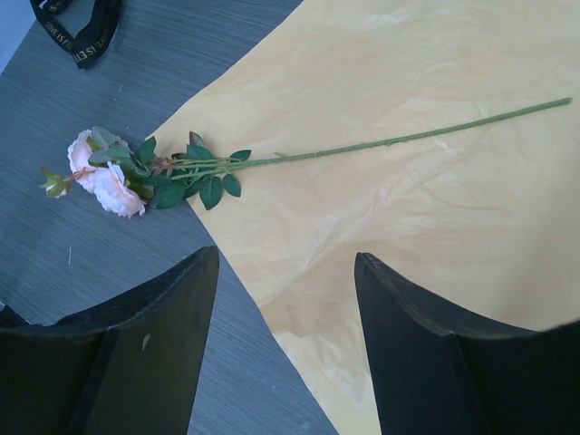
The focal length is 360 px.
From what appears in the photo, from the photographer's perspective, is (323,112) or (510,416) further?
(323,112)

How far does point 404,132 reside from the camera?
0.39 m

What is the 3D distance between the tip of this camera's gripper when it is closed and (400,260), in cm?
23.3

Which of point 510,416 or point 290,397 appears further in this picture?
point 290,397

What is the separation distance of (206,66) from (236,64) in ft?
0.15

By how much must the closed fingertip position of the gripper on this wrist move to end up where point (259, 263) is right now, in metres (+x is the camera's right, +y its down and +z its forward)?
(-0.032, 0.033, 0.243)

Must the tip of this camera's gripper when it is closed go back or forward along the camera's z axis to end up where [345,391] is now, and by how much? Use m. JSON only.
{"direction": "forward", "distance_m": 0.169}

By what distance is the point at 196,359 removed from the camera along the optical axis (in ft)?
0.39

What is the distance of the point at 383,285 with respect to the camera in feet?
0.34

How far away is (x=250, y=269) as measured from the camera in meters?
0.39

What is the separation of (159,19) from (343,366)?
531mm

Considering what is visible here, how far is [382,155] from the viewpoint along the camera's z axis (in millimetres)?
386

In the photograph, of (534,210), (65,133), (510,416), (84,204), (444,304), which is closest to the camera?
(510,416)

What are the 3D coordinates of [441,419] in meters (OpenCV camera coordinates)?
(0.030, 0.041, 0.071)

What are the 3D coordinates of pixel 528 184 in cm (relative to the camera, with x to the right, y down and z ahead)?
(23.2, -3.2, 34.3)

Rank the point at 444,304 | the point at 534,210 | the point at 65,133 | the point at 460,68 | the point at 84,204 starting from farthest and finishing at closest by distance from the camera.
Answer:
the point at 65,133, the point at 84,204, the point at 460,68, the point at 534,210, the point at 444,304

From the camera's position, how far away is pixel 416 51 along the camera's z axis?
40.3cm

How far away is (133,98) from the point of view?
0.50m

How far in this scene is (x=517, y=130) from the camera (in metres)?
0.36

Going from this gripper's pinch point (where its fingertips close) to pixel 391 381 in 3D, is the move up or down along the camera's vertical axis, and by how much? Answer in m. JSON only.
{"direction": "down", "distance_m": 0.028}

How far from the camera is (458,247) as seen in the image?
34.3 centimetres

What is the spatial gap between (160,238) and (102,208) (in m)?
0.10

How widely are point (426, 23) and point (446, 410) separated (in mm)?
444

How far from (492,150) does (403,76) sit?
5.02 inches

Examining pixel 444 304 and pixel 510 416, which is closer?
pixel 510 416

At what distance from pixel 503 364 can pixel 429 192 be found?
0.34 m

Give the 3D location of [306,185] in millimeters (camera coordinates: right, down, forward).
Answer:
(17, -36, 400)
